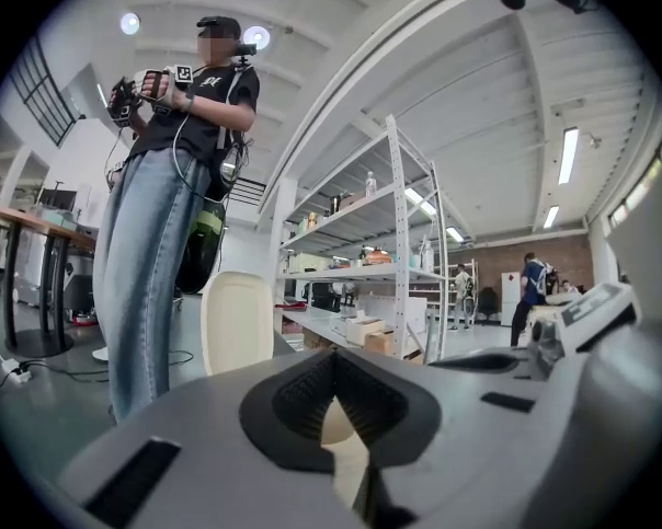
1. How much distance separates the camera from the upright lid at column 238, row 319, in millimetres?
About 305 millimetres.
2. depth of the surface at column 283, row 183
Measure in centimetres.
About 236.9 centimetres.
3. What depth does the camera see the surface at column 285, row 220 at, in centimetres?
About 219.5 centimetres.
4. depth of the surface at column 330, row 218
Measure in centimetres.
About 120.2 centimetres.
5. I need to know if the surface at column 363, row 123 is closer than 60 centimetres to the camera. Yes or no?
No.
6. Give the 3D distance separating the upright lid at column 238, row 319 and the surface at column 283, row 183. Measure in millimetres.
About 2542 millimetres.
